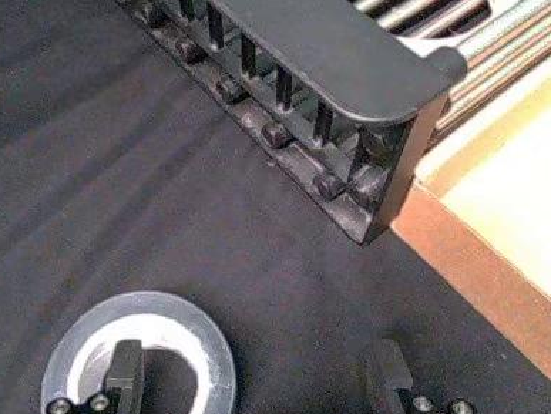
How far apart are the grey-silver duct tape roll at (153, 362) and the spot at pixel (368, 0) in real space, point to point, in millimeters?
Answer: 191
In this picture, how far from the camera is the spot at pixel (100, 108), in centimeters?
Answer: 25.3
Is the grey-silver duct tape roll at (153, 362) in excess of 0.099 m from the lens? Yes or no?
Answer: Yes.
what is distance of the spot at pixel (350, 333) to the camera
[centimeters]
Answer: 20.1
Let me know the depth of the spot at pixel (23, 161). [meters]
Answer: 0.238
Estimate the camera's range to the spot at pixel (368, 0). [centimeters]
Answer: 26.9
